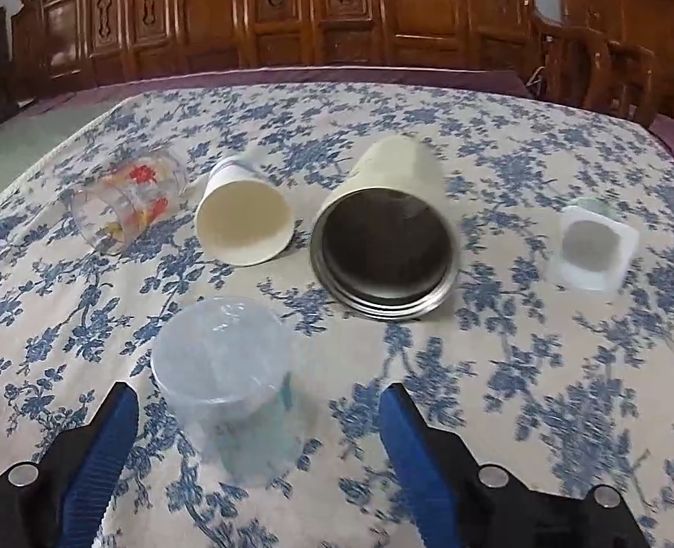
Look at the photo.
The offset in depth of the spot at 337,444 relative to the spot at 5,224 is -17.5 cm.
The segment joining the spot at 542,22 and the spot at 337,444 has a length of 116.1 cm.
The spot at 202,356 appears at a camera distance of 15.3 cm.
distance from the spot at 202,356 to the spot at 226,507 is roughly 8.6 cm
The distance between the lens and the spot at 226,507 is 17.8 cm.
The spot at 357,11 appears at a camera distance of 113.1 cm.
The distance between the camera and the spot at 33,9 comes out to 122.5 cm.
